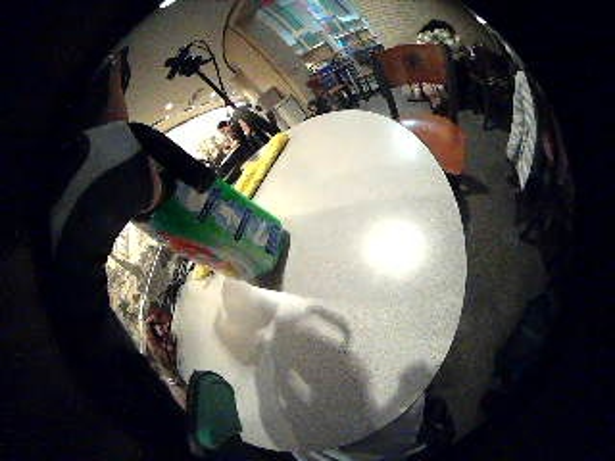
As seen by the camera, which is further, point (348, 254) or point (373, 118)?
point (373, 118)

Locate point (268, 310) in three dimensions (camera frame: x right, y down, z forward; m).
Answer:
(-0.039, 0.077, 0.112)

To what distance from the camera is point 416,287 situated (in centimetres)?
6.4

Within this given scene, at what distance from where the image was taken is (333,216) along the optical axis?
12.6cm

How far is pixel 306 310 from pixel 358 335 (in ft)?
0.13

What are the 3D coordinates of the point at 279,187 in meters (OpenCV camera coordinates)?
(-0.051, -0.055, 0.223)

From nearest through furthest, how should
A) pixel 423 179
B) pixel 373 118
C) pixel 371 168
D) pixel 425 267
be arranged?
pixel 425 267 → pixel 423 179 → pixel 371 168 → pixel 373 118

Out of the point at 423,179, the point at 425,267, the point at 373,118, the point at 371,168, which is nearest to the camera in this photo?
the point at 425,267

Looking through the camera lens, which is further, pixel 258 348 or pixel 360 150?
pixel 360 150

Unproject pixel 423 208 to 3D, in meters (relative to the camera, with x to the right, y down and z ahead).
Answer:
(0.076, -0.009, 0.083)

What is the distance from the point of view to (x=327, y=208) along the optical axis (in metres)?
0.14

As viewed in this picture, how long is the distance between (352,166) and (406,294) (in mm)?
130

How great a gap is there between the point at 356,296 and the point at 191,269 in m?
0.42

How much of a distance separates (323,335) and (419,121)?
2.768 feet

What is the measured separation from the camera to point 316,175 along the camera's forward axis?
178 millimetres

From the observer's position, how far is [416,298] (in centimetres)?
6.1

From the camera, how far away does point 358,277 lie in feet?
0.28

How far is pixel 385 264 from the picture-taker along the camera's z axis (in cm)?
8.2

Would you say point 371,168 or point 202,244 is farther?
point 371,168

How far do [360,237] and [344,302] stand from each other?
1.81 inches

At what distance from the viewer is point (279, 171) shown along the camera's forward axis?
25.9 centimetres

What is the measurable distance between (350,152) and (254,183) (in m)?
0.20

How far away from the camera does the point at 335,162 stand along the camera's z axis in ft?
0.56
